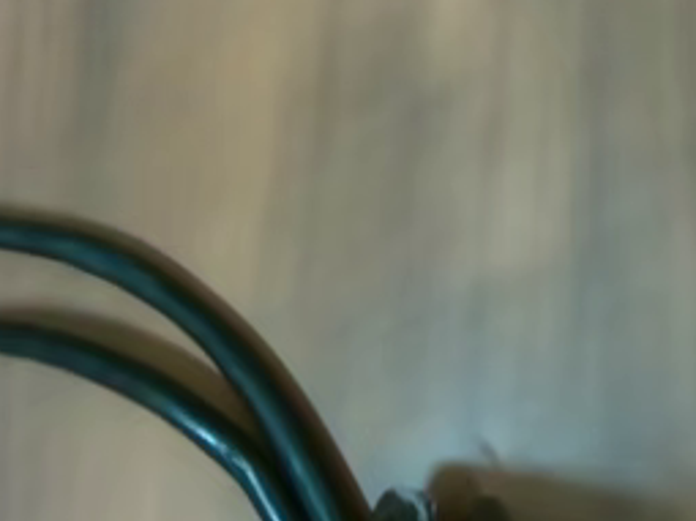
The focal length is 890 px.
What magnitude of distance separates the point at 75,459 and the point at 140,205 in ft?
0.11

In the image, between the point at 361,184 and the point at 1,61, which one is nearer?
the point at 361,184

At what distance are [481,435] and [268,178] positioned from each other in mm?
43

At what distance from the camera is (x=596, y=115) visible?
0.327 ft

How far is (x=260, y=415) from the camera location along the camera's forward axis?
11.1 centimetres

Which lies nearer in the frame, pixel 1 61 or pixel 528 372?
pixel 528 372

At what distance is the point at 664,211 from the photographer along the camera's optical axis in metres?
0.10

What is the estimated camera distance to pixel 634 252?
96 millimetres

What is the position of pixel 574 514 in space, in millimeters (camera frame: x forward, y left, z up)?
(96, -25, -28)

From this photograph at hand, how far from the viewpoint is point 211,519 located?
0.376 ft

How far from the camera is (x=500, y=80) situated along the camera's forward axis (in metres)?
0.10

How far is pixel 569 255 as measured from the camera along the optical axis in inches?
3.91

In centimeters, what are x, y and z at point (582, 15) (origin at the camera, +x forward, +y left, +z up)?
(10.2, -2.8, 2.9)

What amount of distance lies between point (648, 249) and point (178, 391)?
6.1cm

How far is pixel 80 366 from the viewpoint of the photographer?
0.12m

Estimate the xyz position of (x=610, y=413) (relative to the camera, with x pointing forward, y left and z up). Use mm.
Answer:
(95, -29, -17)

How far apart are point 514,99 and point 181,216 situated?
4.7 cm

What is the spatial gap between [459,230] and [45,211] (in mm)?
62

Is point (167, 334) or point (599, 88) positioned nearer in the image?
point (599, 88)

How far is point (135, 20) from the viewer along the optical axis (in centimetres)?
13.0
